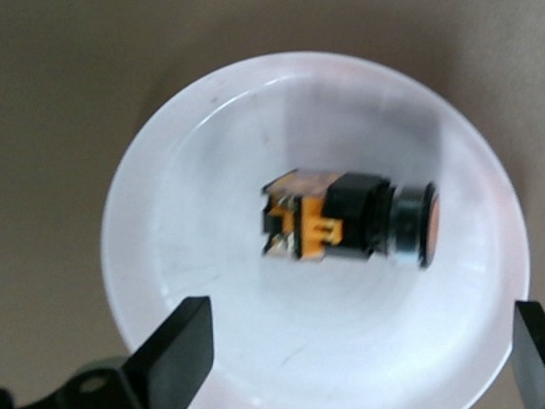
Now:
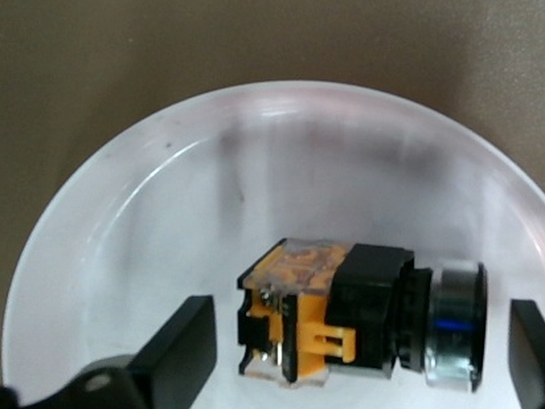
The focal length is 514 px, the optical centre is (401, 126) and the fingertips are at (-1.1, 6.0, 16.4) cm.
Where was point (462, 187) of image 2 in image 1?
[426, 133]
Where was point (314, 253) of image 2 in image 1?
[317, 176]
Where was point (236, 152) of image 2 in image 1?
[262, 106]
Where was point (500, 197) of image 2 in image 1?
[452, 140]
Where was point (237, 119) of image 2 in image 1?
[263, 81]
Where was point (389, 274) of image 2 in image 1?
[366, 187]
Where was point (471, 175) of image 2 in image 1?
[431, 124]
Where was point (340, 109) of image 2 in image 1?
[336, 74]
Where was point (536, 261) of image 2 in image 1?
[478, 187]
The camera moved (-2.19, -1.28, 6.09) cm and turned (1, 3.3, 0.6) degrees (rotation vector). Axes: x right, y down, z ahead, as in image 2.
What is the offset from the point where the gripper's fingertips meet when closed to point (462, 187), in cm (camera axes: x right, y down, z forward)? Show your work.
In image 1: (426, 133)
Lens distortion: small
With the camera's turn undone = (426, 133) rotated by (-1, -3.3, -0.6) degrees = (396, 142)
Shift in x = 396 - 462 = -66 px
Pixels from centre = 396 - 401 = -5 px
Depth = (focal length · move right - pixels from centre · move ahead) / shift = (514 · (-2.19) - (-5) · 6.09) / (-66) = (-1125.66 - (-30.45)) / (-66) = -1095.21 / (-66) = 16.6 cm
Right of the camera = (x - centre x) · depth / focal length = (462 - 401) · 16.6 / 514 = 2.0 cm
Down from the camera = (y - centre y) · depth / focal length = (187 - 126) · 16.6 / 514 = 2.0 cm
Offset = (right, down, depth) - fingertips = (2.0, 2.0, 16.6) - (-1.1, 6.0, 16.4) = (3.1, -4.0, 0.2) cm
Between the fingers? no
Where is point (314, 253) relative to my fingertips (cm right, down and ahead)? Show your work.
In image 1: (317, 176)
Lens distortion: small
With the camera's turn undone = (317, 176) rotated by (-1, -3.3, -0.6) degrees = (287, 187)
Shift in y = 187 - 253 = -66 px
Pixels from centre = 187 - 126 = 61 px
Depth = (focal length · move down - pixels from centre · move ahead) / shift = (514 · (-1.28) - 61 · 6.09) / (-66) = (-657.92 - 371.49) / (-66) = -1029.41 / (-66) = 15.6 cm
Right of the camera = (x - centre x) · depth / focal length = (314 - 401) · 15.6 / 514 = -2.6 cm
Down from the camera = (y - centre y) · depth / focal length = (253 - 126) · 15.6 / 514 = 3.9 cm
Offset = (right, down, depth) - fingertips = (-2.6, 3.9, 15.6) - (-1.1, 6.0, 16.4) = (-1.5, -2.1, -0.8) cm
Between the fingers? no
